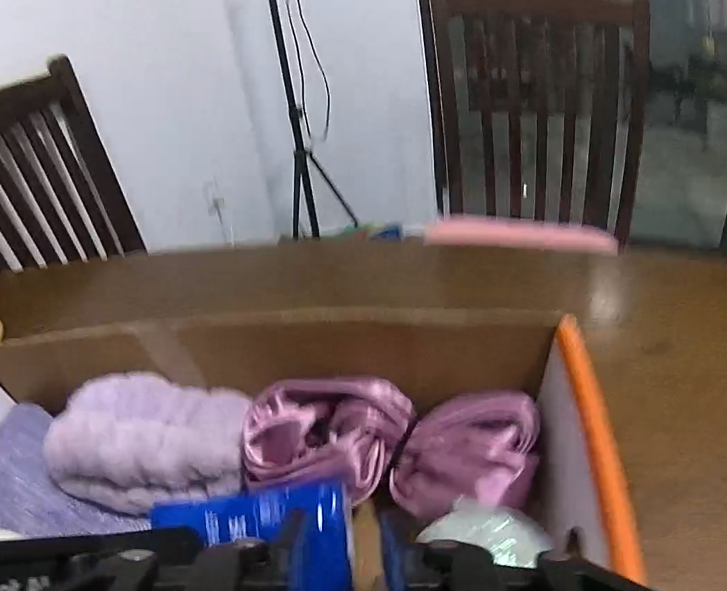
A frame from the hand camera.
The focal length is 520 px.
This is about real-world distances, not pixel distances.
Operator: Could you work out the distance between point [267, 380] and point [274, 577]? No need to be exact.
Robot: Measured point to point, point [267, 380] and point [274, 577] are 6 inches apart.
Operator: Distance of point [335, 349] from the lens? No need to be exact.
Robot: The depth of point [335, 349] is 9 inches.
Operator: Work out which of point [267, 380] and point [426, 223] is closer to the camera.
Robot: Point [267, 380] and point [426, 223] differ in depth, and the closer of them is point [267, 380].
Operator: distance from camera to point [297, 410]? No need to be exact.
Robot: Point [297, 410] appears at a camera distance of 8 inches.
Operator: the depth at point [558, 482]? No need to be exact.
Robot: From the lens, point [558, 482] is about 7 inches away.
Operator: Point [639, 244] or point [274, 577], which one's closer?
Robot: In the depth comparison of point [274, 577] and point [639, 244], the closer one is point [274, 577].
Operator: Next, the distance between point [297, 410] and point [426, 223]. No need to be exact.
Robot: Point [297, 410] and point [426, 223] sit about 67 inches from each other.
